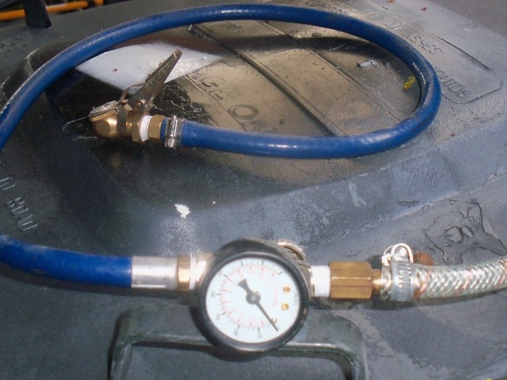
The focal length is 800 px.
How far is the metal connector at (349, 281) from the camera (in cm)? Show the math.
Endpoints: (330, 281), (373, 281)
Actual span ≈ 1.9 cm
Span in the image = 373 - 330 = 43 px
Distance from the camera = focal length · actual span / span in the image = 800 · 1.9 / 43 = 35.3 cm
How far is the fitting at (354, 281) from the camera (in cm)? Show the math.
Endpoints: (330, 281), (373, 281)
Actual span ≈ 1.9 cm
Span in the image = 373 - 330 = 43 px
Distance from the camera = focal length · actual span / span in the image = 800 · 1.9 / 43 = 35.3 cm
